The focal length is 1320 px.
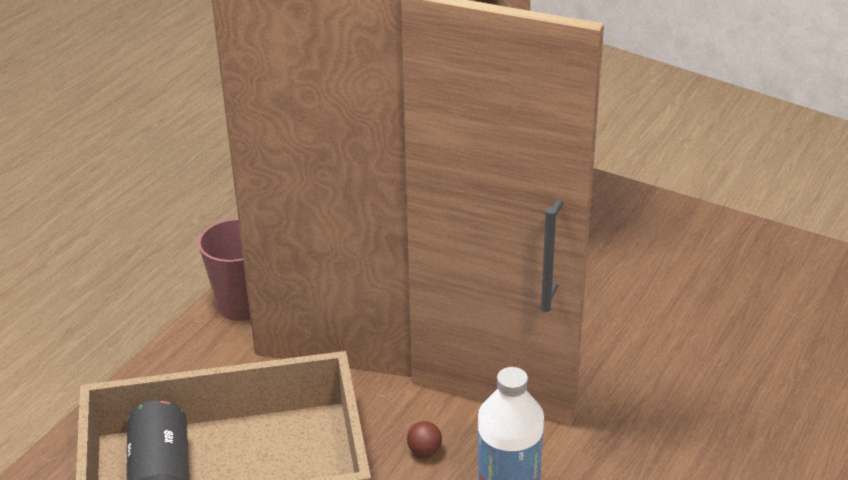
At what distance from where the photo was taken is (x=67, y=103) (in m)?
3.894

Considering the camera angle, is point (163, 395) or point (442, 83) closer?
point (442, 83)

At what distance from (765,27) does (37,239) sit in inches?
82.18

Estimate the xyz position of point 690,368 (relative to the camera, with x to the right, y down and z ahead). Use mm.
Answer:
(322, 155, 1597)

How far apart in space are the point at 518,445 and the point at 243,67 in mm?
484

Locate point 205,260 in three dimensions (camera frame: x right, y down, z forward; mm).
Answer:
(-269, 25, 1628)

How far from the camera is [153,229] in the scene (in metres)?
3.381

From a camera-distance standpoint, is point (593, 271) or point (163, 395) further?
point (593, 271)

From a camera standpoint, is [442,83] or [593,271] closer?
[442,83]

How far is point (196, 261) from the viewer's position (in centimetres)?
327.1

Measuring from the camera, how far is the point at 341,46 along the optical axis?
133.9cm

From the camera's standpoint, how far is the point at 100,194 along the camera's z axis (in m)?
3.512

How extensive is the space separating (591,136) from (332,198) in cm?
32.0

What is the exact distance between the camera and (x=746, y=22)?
12.443 feet

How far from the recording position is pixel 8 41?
4.210 meters

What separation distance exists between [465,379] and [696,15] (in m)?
2.592

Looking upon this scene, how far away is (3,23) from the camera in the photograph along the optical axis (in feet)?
14.139
